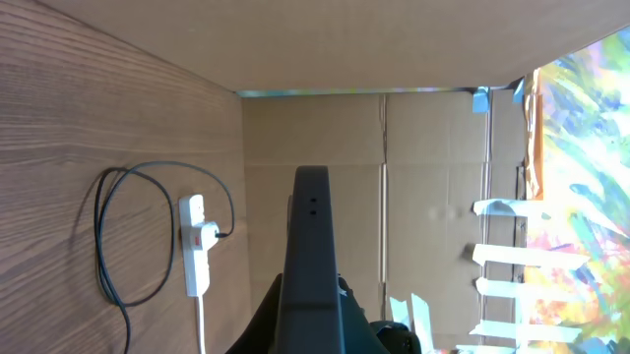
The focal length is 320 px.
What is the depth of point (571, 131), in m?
0.921
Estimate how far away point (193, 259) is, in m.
0.632
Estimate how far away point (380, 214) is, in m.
0.984
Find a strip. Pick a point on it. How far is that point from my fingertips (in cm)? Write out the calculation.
Where the fingertips would meet: pixel (312, 290), depth: about 9.5 cm
Strip: pixel (488, 252), depth: about 96.3 cm
Forward = object depth - fingertip depth = 96.3 - 9.5 = 86.8 cm
Right of the fingertips: about 52.4 cm
Down from the fingertips: about 19.3 cm
Distance = sqrt(forward^2 + right^2 + down^2) = sqrt(86.8^2 + 52.4^2 + 19.3^2) = 103.2 cm
